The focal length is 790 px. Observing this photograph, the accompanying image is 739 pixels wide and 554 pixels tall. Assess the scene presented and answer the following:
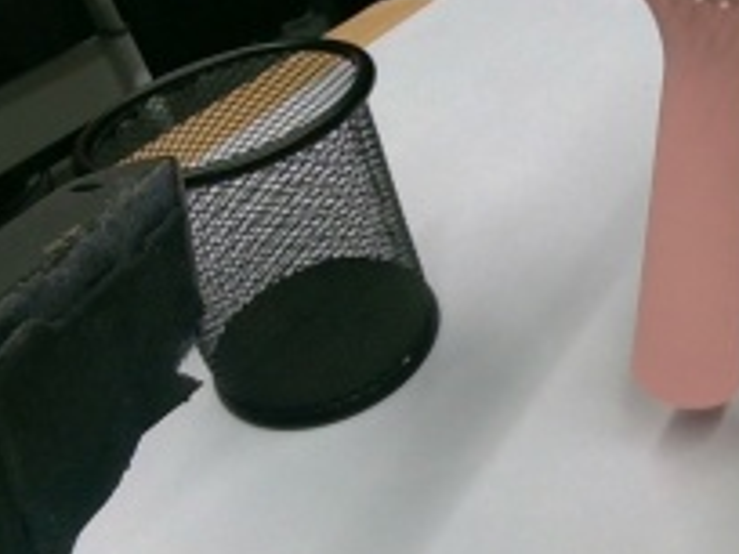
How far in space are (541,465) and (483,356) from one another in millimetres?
51

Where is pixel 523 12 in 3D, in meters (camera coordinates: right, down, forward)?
(0.104, -0.179, 0.514)

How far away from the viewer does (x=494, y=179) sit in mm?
355

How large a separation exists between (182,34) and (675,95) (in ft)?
5.99

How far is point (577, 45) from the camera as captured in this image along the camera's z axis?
0.45 meters

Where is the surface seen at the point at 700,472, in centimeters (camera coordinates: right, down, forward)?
(9.1, 5.4, 20.7)

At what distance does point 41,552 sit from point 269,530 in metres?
0.17

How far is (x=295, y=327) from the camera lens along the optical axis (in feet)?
0.82

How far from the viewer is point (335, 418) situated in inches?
10.46

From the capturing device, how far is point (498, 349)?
0.27 metres

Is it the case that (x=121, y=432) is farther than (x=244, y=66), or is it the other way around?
(x=244, y=66)

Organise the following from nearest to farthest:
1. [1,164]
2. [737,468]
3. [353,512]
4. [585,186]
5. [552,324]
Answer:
[737,468], [353,512], [552,324], [585,186], [1,164]

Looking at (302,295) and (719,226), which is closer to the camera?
(719,226)

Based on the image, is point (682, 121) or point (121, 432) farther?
point (682, 121)

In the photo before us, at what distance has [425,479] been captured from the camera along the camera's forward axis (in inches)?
9.31

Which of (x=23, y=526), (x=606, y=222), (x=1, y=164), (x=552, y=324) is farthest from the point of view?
(x=1, y=164)

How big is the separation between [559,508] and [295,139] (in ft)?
0.40

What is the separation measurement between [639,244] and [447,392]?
0.10 metres

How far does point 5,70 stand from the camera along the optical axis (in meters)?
1.66

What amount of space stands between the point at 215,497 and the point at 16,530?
192mm

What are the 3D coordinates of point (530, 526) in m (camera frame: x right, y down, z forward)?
(0.044, 0.068, 0.213)

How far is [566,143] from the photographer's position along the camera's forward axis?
362 millimetres

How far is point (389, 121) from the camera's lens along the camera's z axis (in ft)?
1.42
